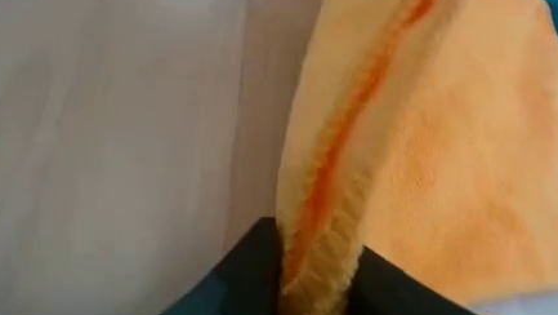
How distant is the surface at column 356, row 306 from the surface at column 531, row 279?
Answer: About 13.3 centimetres, straight-line.
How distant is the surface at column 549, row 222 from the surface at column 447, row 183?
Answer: About 6.8 centimetres, straight-line.
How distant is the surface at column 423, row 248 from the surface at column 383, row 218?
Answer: About 1.9 centimetres, straight-line.
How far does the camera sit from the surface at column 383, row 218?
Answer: 13.5 centimetres from the camera.
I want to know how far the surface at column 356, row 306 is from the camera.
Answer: Approximately 7.1 centimetres.
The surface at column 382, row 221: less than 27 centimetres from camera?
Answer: yes
